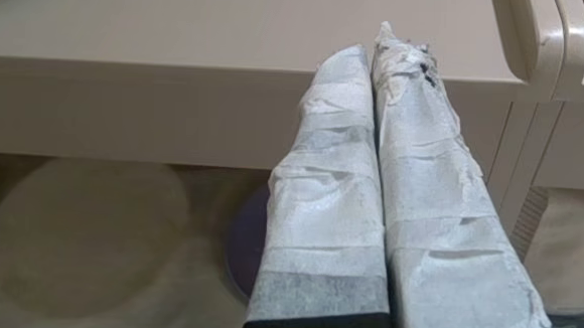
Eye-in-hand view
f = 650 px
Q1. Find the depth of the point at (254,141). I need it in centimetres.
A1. Roughly 39.9 centimetres.

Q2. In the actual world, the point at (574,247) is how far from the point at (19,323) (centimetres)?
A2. They're about 58.2 centimetres apart.

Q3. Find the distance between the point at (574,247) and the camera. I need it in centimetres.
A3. 61.9 centimetres, roughly.

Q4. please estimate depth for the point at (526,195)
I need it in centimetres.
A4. 41.6 centimetres from the camera.

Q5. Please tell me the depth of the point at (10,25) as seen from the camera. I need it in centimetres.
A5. 37.2 centimetres from the camera.

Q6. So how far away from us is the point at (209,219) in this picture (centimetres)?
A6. I'd say 78.4 centimetres.

